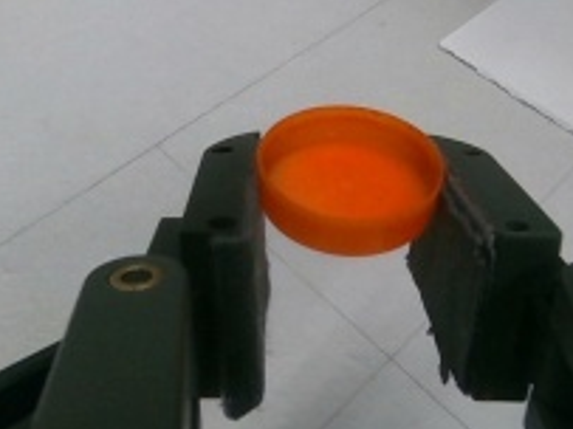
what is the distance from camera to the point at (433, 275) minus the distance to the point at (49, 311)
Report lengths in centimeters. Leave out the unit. -4.8
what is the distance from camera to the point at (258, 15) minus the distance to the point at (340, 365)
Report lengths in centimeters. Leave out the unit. 7.3
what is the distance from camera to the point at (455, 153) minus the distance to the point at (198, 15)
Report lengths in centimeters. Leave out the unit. -11.1
